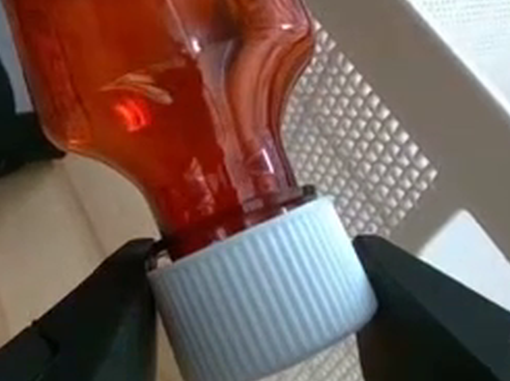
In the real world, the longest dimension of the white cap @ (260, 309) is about 2.7cm.
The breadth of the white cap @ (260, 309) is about 1.8cm.
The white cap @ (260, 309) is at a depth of 8.6cm.
